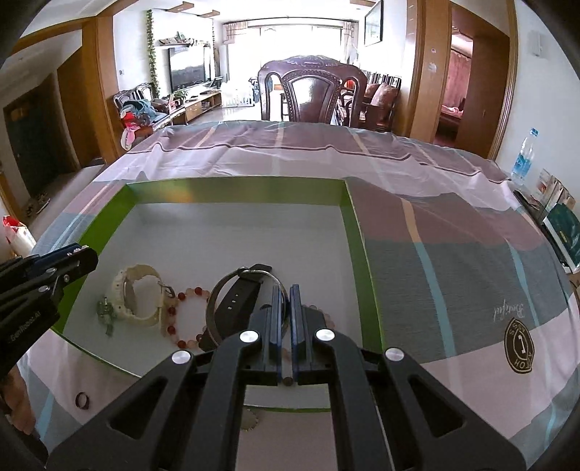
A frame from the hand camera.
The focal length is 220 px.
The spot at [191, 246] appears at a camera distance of 25.1 cm.
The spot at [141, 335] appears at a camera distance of 16.7 cm.
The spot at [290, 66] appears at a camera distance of 72.6 cm.
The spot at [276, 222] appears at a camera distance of 26.6 cm.
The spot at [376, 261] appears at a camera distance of 24.2 cm.
